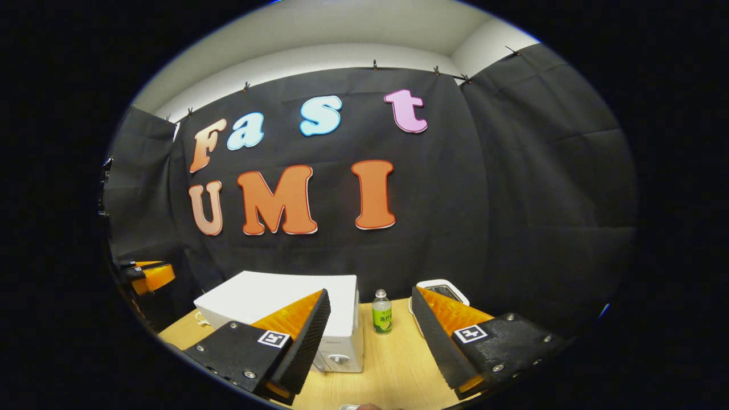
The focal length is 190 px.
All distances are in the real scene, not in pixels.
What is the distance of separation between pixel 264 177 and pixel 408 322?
2.785ft

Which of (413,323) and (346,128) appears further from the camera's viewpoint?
(346,128)

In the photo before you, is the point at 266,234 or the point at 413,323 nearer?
the point at 413,323

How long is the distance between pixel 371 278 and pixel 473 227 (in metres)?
0.514

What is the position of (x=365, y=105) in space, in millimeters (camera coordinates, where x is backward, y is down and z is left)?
(-655, -501, 2)

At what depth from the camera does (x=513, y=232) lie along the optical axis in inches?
22.54

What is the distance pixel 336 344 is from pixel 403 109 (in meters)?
0.906

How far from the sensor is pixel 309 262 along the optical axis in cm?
67.9

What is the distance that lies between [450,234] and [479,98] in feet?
2.657

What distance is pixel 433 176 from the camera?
686mm

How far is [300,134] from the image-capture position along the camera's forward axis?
25.63 inches

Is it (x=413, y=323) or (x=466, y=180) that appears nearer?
(x=413, y=323)

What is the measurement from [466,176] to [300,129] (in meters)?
0.741

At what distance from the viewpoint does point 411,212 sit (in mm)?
689

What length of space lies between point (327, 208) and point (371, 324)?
0.523 meters

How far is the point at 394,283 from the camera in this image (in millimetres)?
702

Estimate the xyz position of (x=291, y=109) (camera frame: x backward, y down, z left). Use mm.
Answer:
(-638, -501, 330)

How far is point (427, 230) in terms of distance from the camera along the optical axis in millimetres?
695

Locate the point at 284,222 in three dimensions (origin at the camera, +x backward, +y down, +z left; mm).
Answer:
(-665, 61, 322)

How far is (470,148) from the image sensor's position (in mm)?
692

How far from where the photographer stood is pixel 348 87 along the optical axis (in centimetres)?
64.8
